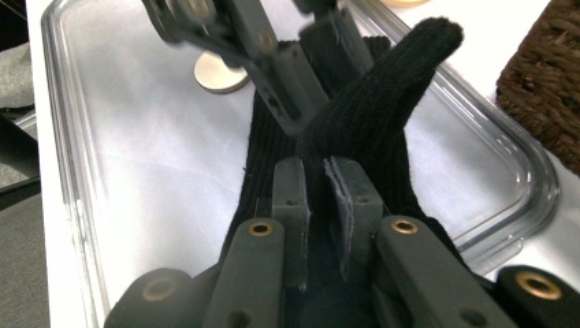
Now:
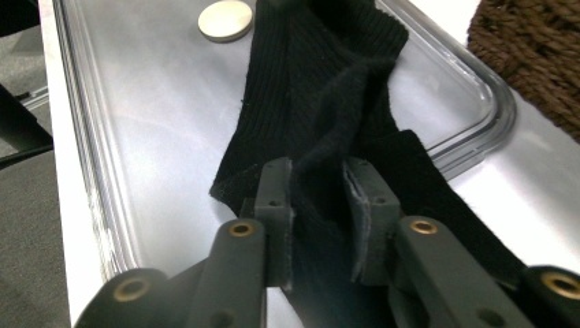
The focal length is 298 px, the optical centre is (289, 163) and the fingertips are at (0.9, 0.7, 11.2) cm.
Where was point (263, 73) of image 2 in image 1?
[268, 137]
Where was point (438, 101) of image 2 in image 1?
[468, 174]
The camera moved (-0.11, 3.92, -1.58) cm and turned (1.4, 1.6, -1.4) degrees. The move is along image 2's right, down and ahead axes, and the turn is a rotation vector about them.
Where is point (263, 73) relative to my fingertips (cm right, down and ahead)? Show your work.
Same point in image 1: (268, 137)
Lens distortion: small
Corrected for the turn = (268, 137) rotated by (-1.4, -1.6, 1.4) degrees = (260, 144)
Shift in y = 144 - 73 = 71 px
Pixels from centre = 144 - 163 = -19 px
Depth = (focal length * move down - pixels from centre * move ahead) / shift = (298 * 3.92 - (-19) * (-1.58)) / 71 = (1168.16 - 30.02) / 71 = 1138.14 / 71 = 16.0 cm
Right of the camera = (x - centre x) * depth / focal length = (263 - 289) * 16.0 / 298 = -1.4 cm
Down from the camera = (y - centre y) * depth / focal length = (73 - 163) * 16.0 / 298 = -4.8 cm
From the fingertips = (right, down, depth) - fingertips = (-1.4, -4.8, 16.0) - (0.9, 0.7, 11.2) = (-2.3, -5.5, 4.8) cm
Is that point where the fingertips would close? no
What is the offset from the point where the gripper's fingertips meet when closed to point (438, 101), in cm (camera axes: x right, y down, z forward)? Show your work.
Same point in image 1: (468, 174)
Lens distortion: small
Corrected for the turn = (468, 174) rotated by (-1.4, -1.6, 1.4) degrees = (457, 185)
Shift in y = 185 - 101 = 84 px
Pixels from centre = 185 - 163 = 22 px
Depth = (focal length * move down - pixels from centre * move ahead) / shift = (298 * 3.92 - 22 * (-1.58)) / 84 = (1168.16 - (-34.76)) / 84 = 1202.92 / 84 = 14.3 cm
Right of the camera = (x - centre x) * depth / focal length = (438 - 289) * 14.3 / 298 = 7.2 cm
Down from the camera = (y - centre y) * depth / focal length = (101 - 163) * 14.3 / 298 = -3.0 cm
From the fingertips = (right, down, depth) - fingertips = (7.2, -3.0, 14.3) - (0.9, 0.7, 11.2) = (6.3, -3.7, 3.1) cm
Is that point where the fingertips would close? no
